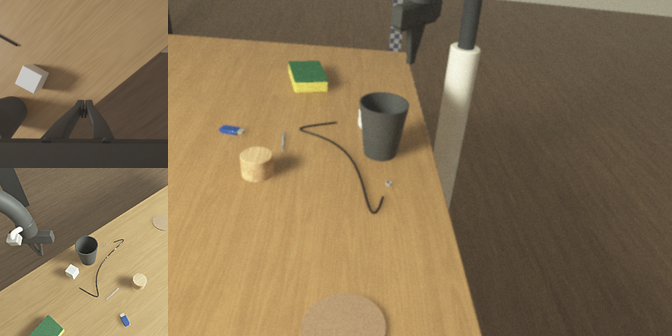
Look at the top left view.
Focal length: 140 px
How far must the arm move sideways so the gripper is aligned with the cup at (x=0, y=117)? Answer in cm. The TCP must translate sideways to align with the cup at (x=0, y=117), by 12.5 centimeters to the left.
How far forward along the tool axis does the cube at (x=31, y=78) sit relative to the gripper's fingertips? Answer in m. The gripper's remaining advance to be level with the cube at (x=31, y=78) is 0.083 meters.
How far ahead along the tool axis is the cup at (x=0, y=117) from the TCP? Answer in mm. In the gripper's forward direction, the gap from the tips to the cup at (x=0, y=117) measures 34 millimeters.
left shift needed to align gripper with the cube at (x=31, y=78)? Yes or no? yes
